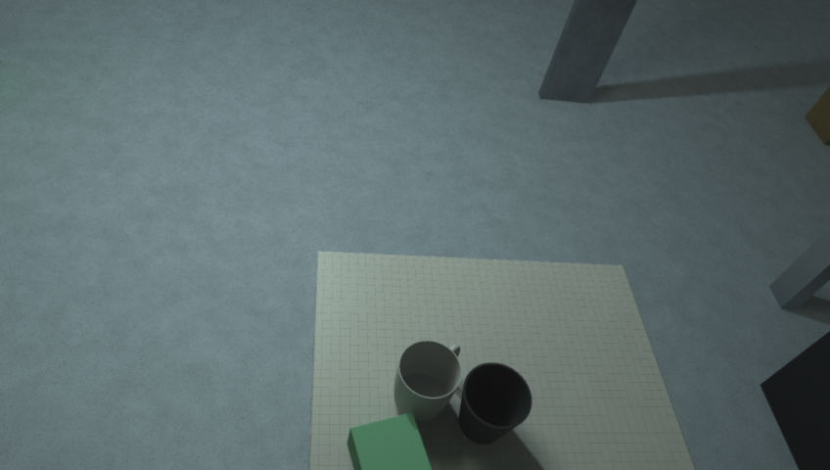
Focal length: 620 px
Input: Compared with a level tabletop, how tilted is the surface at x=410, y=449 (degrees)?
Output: Roughly 0°
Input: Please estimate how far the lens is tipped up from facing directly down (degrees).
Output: Roughly 41°
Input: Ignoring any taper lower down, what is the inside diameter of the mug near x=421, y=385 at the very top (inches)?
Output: Roughly 3.0 inches
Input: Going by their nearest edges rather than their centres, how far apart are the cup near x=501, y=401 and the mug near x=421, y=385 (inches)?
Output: Roughly 0.2 inches
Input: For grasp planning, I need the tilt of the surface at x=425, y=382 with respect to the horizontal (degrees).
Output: Roughly 0°
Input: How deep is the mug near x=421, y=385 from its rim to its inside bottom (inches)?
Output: Roughly 3.0 inches
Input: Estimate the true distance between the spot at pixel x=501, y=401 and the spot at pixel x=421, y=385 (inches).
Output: Roughly 4.2 inches
